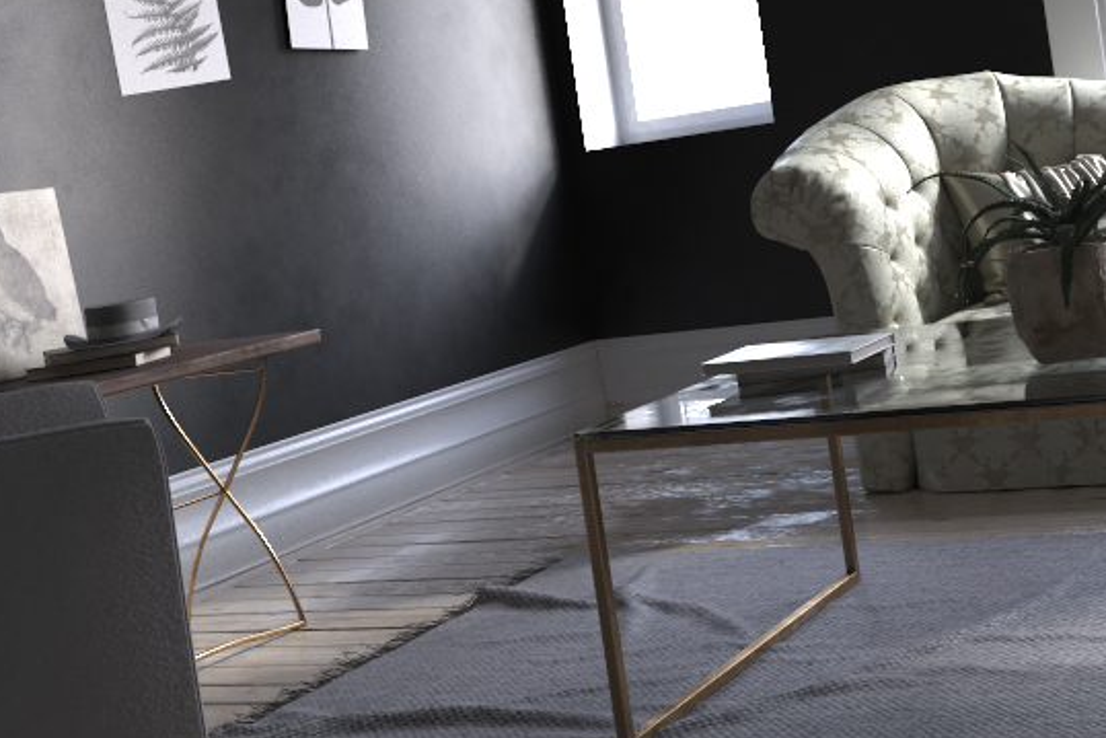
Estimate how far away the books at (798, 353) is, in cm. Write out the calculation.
Opposite edges: (703, 369), (893, 348)
True size ≈ 35.8 cm
Size in pixels = sqrt((893 - 703)^2 + (369 - 348)^2) = 191 px
Focal length ≈ 1820 px
Distance from the camera = focal length * true size / size in pixels = 1820 * 35.8 / 191 = 341.1 cm
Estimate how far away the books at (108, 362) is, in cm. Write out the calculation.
Opposite edges: (27, 368), (171, 351)
True size ≈ 33.9 cm
Size in pixels = sqrt((171 - 27)^2 + (368 - 351)^2) = 145 px
Distance from the camera = focal length * true size / size in pixels = 1820 * 33.9 / 145 = 425.5 cm
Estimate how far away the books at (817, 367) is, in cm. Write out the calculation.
Opposite edges: (717, 369), (895, 351)
True size ≈ 34.1 cm
Size in pixels = sqrt((895 - 717)^2 + (369 - 351)^2) = 179 px
Distance from the camera = focal length * true size / size in pixels = 1820 * 34.1 / 179 = 346.7 cm
